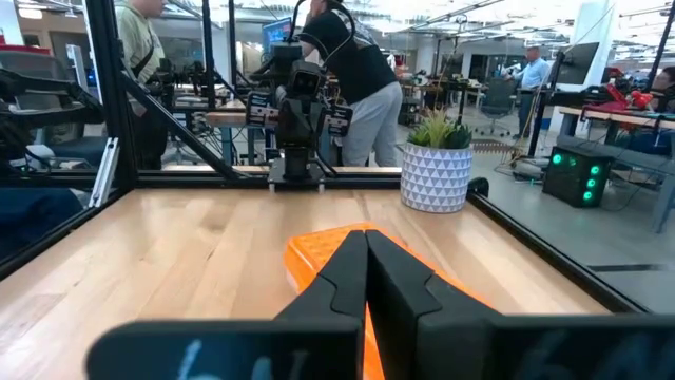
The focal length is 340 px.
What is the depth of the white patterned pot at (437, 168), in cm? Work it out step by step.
Actual span ≈ 12.2 cm
Edges: (402, 176), (468, 181)
Apparent span = sqrt((468 - 402)^2 + (181 - 176)^2) = 66 px
Distance = focal length * actual span / apparent span = 340 * 12.2 / 66 = 62.8 cm
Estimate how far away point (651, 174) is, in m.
2.588
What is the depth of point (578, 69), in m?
3.040
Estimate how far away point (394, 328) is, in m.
0.075
